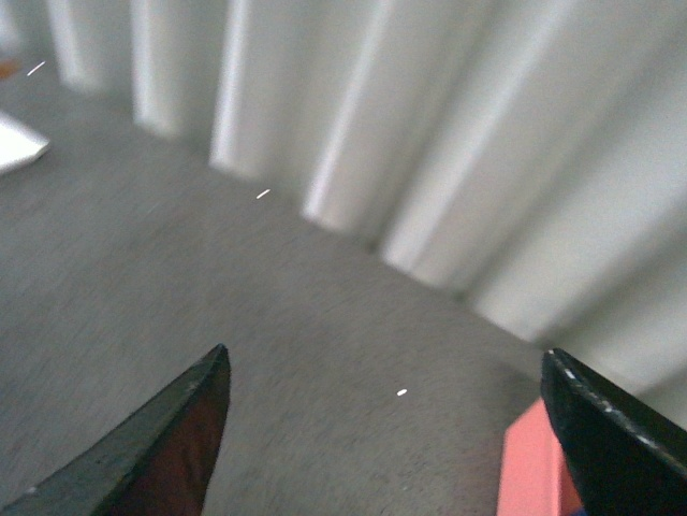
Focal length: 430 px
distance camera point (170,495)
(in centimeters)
7.2 cm.
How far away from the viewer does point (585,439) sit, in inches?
Somewhere near 3.3 in.
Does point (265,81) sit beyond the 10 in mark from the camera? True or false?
true
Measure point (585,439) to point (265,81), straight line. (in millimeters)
I'd say 557 mm.
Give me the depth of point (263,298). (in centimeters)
I'd estimate 51.1 cm.
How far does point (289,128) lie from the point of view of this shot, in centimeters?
Its depth is about 60.3 cm.
